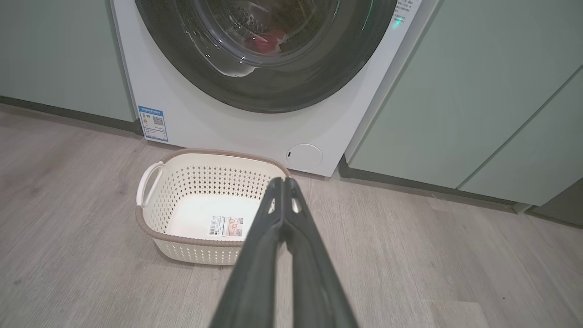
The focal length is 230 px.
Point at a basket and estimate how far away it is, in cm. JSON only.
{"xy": [209, 185], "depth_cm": 60.0}
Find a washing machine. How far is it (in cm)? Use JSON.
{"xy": [256, 72], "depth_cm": 50.5}
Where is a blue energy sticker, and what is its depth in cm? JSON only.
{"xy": [150, 115], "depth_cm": 63.2}
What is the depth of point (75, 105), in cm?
62.1
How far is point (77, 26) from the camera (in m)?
0.48
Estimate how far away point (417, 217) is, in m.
0.76
